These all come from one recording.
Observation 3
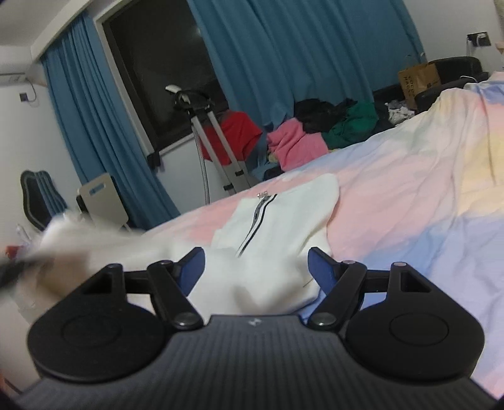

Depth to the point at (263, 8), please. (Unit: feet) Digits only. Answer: 3.8
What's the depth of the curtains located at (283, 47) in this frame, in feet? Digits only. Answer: 4.2
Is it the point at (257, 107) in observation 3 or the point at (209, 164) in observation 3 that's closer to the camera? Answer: point at (257, 107) in observation 3
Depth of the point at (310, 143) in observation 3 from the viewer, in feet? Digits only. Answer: 3.8
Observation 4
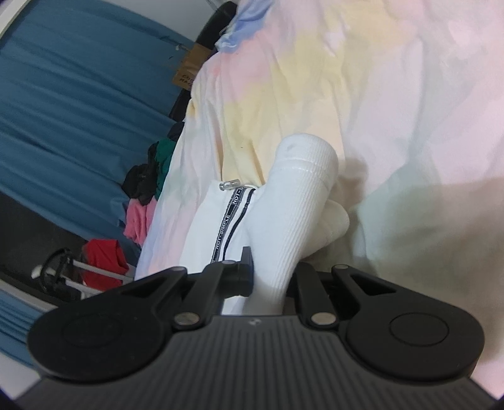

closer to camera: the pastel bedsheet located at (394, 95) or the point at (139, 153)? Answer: pastel bedsheet located at (394, 95)
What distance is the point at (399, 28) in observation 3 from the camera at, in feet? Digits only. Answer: 3.5
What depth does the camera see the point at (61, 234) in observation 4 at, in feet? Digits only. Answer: 3.8
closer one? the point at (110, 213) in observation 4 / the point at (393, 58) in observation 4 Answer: point at (393, 58) in observation 4
